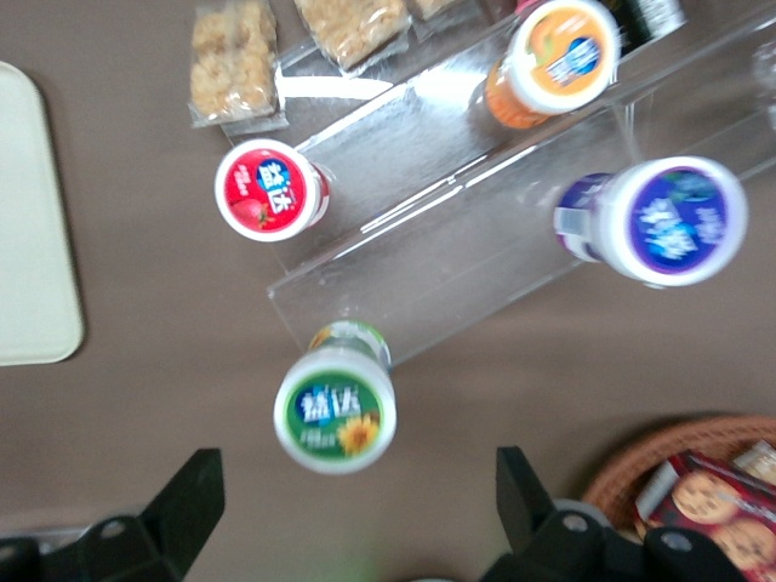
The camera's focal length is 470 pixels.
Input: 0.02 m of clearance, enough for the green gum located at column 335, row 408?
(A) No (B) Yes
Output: (A) No
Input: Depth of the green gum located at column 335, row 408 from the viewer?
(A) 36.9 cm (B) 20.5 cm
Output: (B) 20.5 cm
